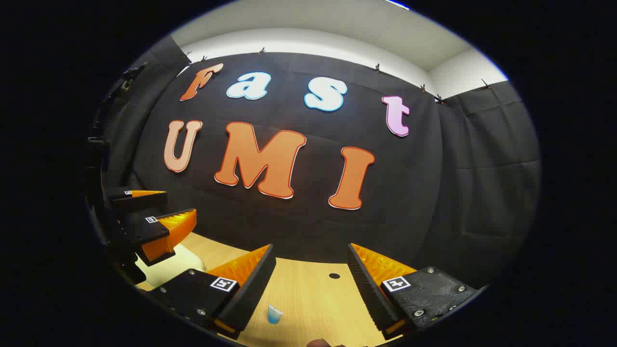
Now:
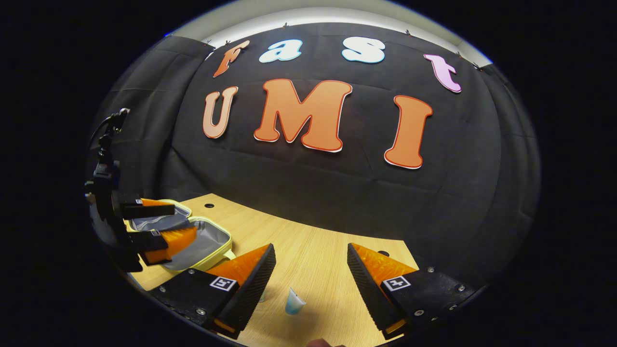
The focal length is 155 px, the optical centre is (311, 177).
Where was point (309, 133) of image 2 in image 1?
[264, 181]
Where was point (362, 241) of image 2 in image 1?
[315, 266]
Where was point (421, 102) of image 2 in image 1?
[365, 151]
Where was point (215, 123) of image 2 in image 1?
[177, 156]
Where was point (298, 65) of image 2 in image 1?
[262, 107]
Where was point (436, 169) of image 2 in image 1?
[375, 208]
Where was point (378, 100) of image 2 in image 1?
[328, 150]
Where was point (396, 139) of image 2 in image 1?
[339, 186]
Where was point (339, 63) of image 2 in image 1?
[299, 110]
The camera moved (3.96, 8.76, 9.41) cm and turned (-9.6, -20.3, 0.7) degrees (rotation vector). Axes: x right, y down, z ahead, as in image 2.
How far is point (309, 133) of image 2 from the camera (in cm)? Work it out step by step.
Match in image 1: (264, 181)
Lens distortion: too large to triangulate
Estimated depth ≈ 53.4 cm
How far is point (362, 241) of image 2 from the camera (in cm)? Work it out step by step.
Match in image 1: (315, 266)
Lens distortion: too large to triangulate
Estimated depth ≈ 58.2 cm
